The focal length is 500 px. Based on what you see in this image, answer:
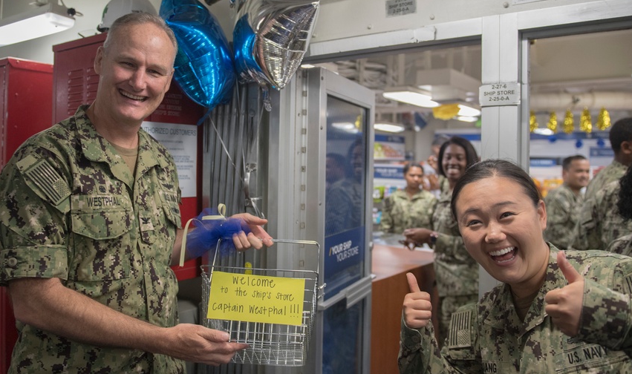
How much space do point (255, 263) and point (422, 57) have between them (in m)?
5.38

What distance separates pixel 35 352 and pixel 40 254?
343 millimetres

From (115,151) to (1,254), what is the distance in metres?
0.46

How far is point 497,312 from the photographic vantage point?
1.44 m

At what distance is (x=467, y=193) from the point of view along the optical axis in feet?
4.59

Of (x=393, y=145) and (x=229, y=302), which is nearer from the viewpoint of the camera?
(x=229, y=302)

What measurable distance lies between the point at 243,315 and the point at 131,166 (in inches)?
26.9

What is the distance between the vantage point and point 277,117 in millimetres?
2347

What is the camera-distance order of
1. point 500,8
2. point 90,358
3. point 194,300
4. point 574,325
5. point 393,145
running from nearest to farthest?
1. point 574,325
2. point 90,358
3. point 500,8
4. point 194,300
5. point 393,145

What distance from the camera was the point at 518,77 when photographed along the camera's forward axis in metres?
1.89

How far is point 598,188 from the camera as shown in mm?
3354

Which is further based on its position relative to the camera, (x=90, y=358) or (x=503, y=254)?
(x=90, y=358)

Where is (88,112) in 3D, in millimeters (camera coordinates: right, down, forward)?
(-786, -257, 1738)

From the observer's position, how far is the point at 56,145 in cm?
156

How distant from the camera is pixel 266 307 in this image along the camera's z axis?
4.78 ft

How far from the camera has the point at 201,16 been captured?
2131 millimetres

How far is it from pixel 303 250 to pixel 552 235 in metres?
3.77

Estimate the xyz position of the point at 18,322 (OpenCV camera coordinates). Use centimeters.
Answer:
(-94, 43, 158)

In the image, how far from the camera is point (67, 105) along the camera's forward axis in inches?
95.1

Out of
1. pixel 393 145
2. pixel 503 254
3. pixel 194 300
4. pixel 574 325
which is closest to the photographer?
pixel 574 325

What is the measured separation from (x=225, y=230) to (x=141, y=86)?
540 millimetres

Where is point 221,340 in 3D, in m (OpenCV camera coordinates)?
(-0.27, 0.44, 1.41)

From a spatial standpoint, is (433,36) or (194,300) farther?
(194,300)
